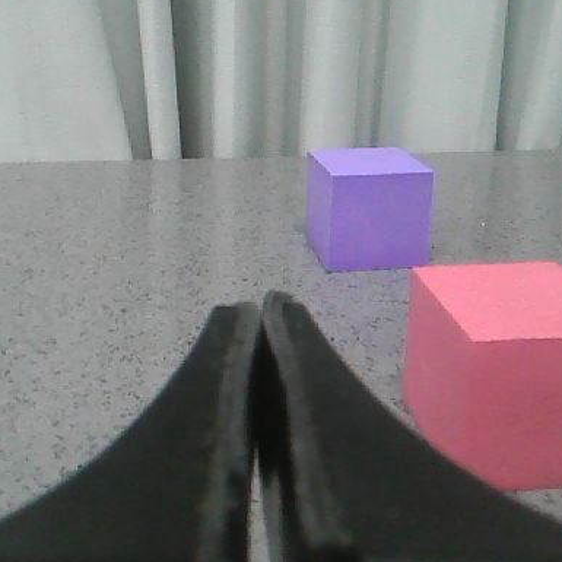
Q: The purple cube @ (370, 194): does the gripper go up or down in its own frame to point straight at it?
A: down
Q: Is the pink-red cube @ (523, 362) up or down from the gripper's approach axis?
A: down
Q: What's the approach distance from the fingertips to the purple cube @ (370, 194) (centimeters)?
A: 28.6
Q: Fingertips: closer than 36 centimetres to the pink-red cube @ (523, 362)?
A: yep
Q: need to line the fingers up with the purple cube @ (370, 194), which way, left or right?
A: right
